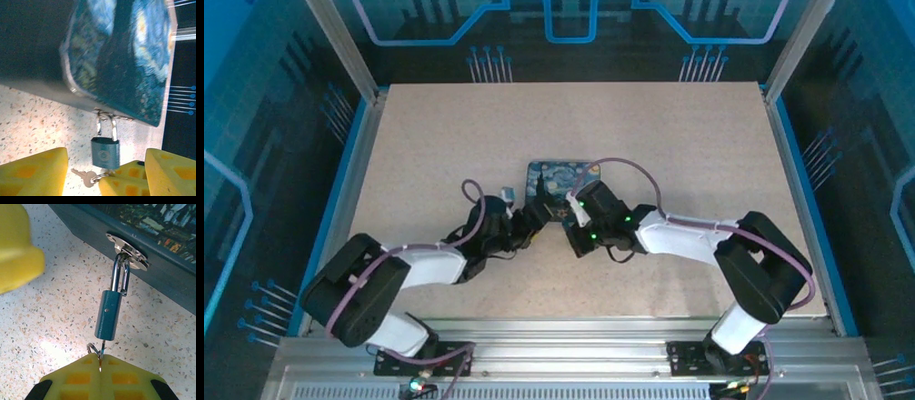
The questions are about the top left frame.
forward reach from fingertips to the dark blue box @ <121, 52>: 2.2 cm
